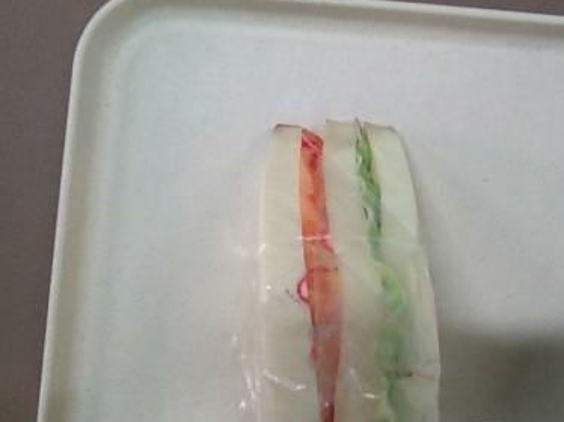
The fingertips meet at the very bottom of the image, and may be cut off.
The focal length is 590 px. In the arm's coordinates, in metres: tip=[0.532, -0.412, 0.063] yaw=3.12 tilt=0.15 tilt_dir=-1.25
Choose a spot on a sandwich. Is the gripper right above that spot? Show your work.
Sandwich: at (340, 356)
Spot straight below the gripper: (323, 415)
Offset right in the picture ≈ 0.007 m
Offset up in the picture ≈ 0.022 m
Picture right, in the arm's axes = (cos(yaw), sin(yaw)) = (cos(3.12), sin(3.12)) = (-1.000, 0.022)
Picture up, in the arm's axes = (-sin(yaw), cos(yaw)) = (-0.022, -1.000)
Move = offset right × picture right + offset up × picture up = 0.007 × (-1.000, 0.022) + 0.022 × (-0.022, -1.000) = (-0.007, -0.022) m
Goal = tip + move = (0.532, -0.412) + (-0.007, -0.022) = (0.525, -0.434) m
Distance to move = √((-0.007)² + (-0.022)²) = 0.023 m
Lined up (within 0.02 m)? 0.023 ≥ 0.02, so no
